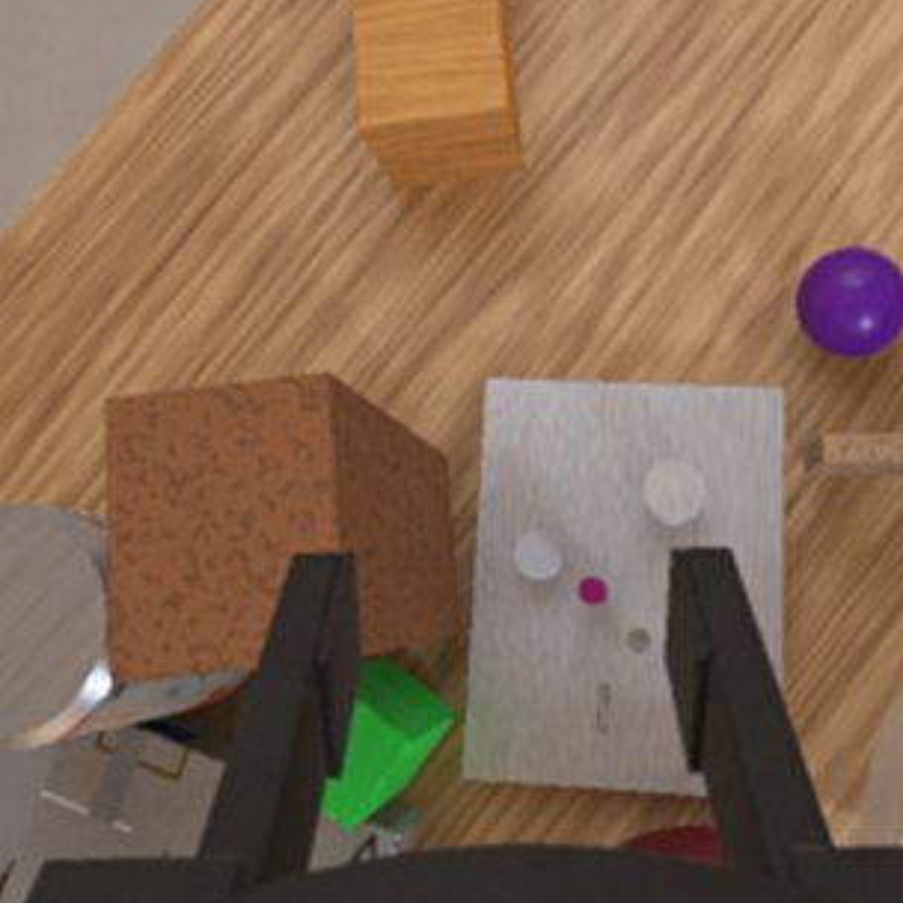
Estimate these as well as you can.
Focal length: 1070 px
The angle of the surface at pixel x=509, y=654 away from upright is 90 degrees.
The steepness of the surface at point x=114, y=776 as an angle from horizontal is 0 degrees.
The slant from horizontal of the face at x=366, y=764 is 1 degree.
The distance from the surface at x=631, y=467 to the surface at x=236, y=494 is 175 millimetres.
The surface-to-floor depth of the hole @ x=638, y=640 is 5 millimetres.
